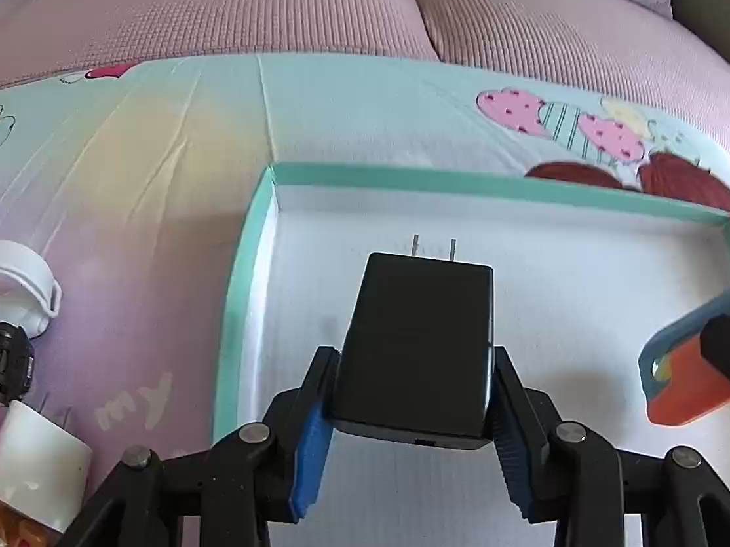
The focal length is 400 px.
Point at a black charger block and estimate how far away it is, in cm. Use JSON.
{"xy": [414, 373], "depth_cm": 9.7}
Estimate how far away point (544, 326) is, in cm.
17.8
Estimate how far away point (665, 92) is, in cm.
39.6
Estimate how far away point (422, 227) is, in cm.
19.5
